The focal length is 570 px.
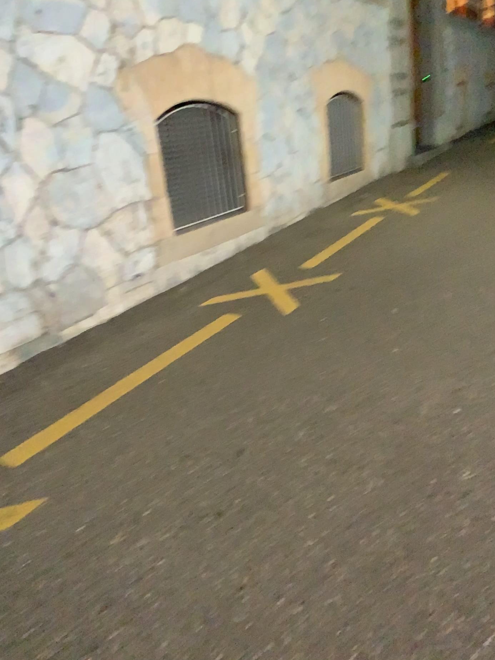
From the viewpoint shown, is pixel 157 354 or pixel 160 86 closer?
pixel 157 354

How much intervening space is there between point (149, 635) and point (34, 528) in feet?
2.50

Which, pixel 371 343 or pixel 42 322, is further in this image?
pixel 42 322

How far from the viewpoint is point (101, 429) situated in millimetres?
2848

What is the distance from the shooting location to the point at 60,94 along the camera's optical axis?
3.86 m

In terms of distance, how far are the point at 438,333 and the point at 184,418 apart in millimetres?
1620

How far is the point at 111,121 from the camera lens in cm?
427

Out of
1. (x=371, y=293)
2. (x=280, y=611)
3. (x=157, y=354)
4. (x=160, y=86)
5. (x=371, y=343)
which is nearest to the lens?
(x=280, y=611)

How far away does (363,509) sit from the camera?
212 cm

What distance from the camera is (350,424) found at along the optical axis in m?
2.64

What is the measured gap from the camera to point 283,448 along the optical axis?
2.50 metres

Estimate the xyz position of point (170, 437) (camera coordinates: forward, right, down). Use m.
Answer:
(2.69, -0.36, 0.51)

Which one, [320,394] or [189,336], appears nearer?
[320,394]

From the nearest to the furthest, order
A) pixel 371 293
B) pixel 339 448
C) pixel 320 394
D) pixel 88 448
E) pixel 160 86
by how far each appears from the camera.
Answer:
pixel 339 448, pixel 88 448, pixel 320 394, pixel 371 293, pixel 160 86

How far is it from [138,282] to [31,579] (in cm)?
292

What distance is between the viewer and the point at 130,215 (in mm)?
4466

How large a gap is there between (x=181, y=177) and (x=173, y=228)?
1.46 feet

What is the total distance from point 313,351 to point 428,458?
1.20 m

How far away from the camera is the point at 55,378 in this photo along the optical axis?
138 inches

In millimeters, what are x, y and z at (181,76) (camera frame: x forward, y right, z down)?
(4704, -548, -2112)

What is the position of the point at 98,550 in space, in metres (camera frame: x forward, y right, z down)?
(2.05, -0.54, 0.79)

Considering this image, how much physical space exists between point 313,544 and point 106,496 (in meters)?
0.88

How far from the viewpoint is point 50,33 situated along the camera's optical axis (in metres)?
3.72
